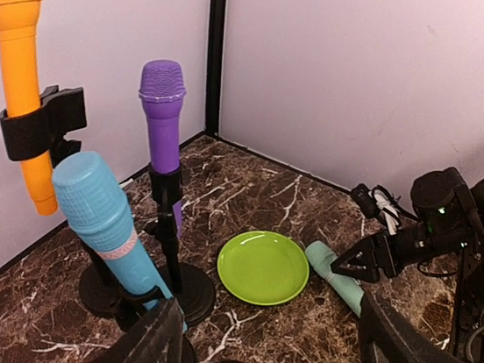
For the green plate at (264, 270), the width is one hundred fifty millimetres.
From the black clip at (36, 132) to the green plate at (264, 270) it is three hundred ninety-four millimetres.
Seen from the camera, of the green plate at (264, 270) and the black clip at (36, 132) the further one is the green plate.
